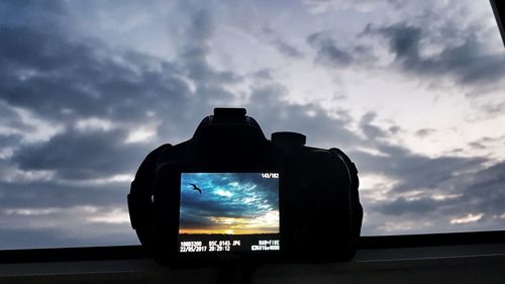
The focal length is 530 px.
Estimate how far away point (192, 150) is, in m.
0.336
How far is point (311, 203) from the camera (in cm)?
33.8
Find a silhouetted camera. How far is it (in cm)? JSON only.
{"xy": [245, 197], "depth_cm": 32.9}
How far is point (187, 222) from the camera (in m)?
0.319
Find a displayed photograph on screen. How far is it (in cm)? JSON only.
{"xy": [228, 212], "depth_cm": 33.1}
